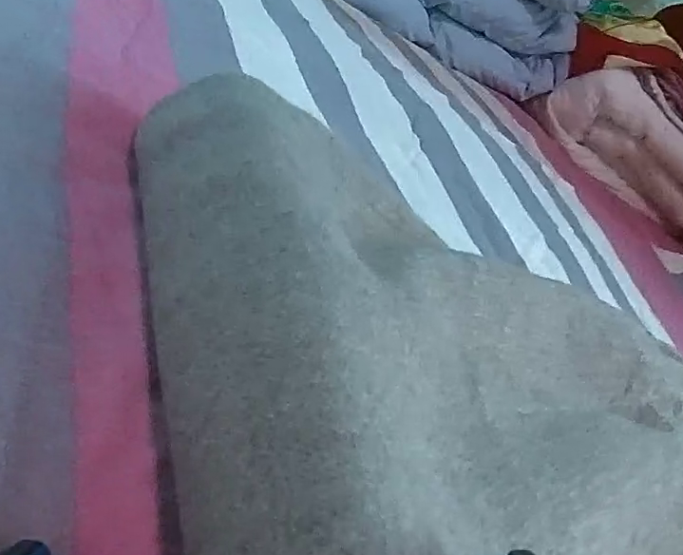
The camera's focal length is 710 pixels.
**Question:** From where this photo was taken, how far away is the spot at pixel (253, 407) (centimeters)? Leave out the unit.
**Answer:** 14.6

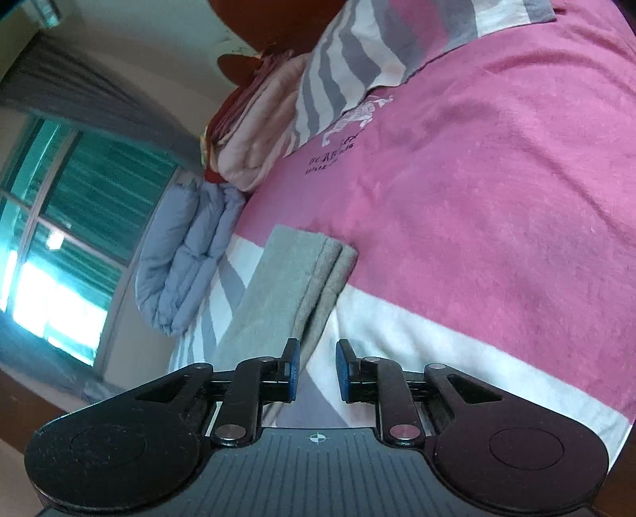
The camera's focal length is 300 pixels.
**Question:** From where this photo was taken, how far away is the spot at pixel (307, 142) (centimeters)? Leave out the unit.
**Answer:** 54.9

